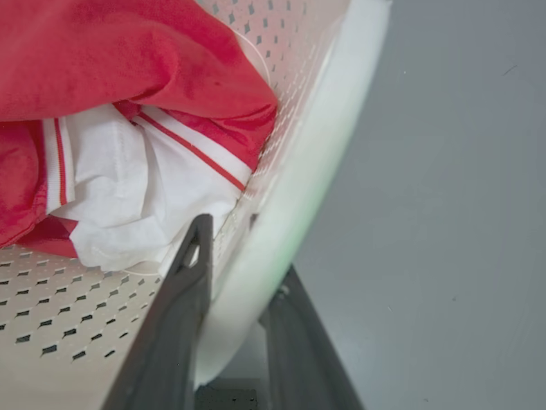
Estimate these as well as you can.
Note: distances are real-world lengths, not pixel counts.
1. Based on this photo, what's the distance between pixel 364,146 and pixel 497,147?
17.1 cm
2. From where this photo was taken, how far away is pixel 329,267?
45.7 cm
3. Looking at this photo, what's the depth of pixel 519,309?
47.7 cm
